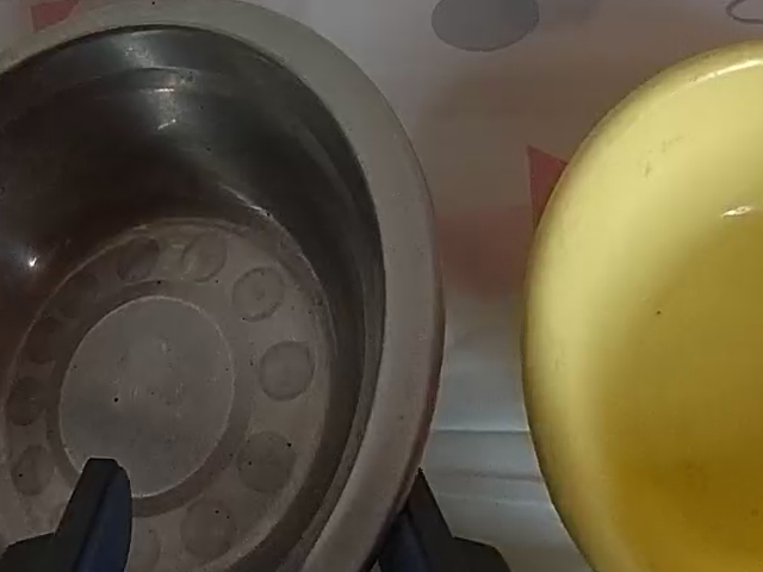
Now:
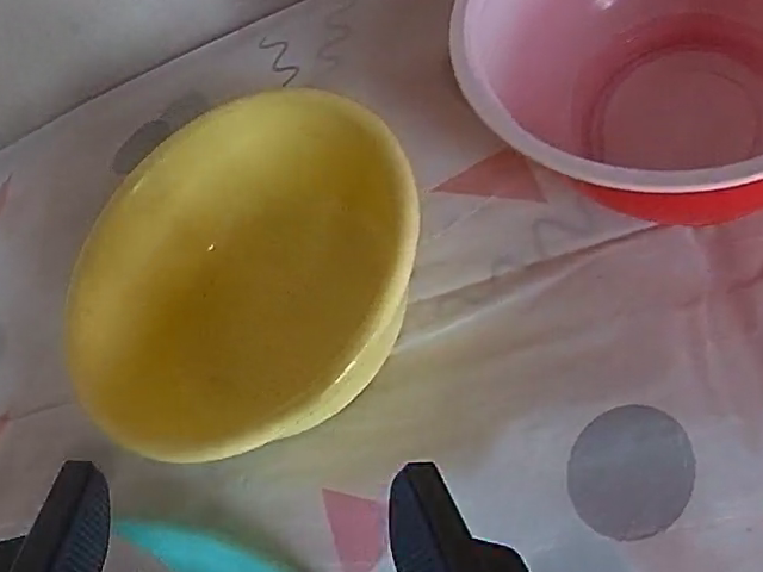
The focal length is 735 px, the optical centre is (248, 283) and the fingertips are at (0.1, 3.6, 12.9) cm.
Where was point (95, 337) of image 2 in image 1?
[570, 328]
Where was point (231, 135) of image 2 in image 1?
out of view
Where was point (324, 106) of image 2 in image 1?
out of view
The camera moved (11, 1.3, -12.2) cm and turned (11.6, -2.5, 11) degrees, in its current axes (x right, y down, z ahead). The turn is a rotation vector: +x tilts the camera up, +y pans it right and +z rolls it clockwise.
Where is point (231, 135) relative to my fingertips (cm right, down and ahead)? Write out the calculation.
In image 1: out of view, so can't triangulate
Depth by eye ≈ 23.1 cm
Right of the camera = (x − centre x) × depth ÷ focal length = (231 − 248) × 23.1 ÷ 735 = -0.5 cm
Down from the camera = (y − centre y) × depth ÷ focal length = (135 − 283) × 23.1 ÷ 735 = -4.7 cm
From the fingertips = (right, down, depth) − fingertips = (-0.5, -4.7, 23.1) − (0.1, 3.6, 12.9) = (-0.6, -8.3, 10.2) cm
Is that point where the fingertips would close? no
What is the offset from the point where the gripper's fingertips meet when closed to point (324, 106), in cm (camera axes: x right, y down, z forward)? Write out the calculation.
In image 1: out of view, so can't triangulate
Depth by eye ≈ 20.7 cm
Right of the camera = (x − centre x) × depth ÷ focal length = (324 − 248) × 20.7 ÷ 735 = 2.1 cm
Down from the camera = (y − centre y) × depth ÷ focal length = (106 − 283) × 20.7 ÷ 735 = -5.0 cm
From the fingertips = (right, down, depth) − fingertips = (2.1, -5.0, 20.7) − (0.1, 3.6, 12.9) = (2.0, -8.6, 7.8) cm
Is that point where the fingertips would close? no
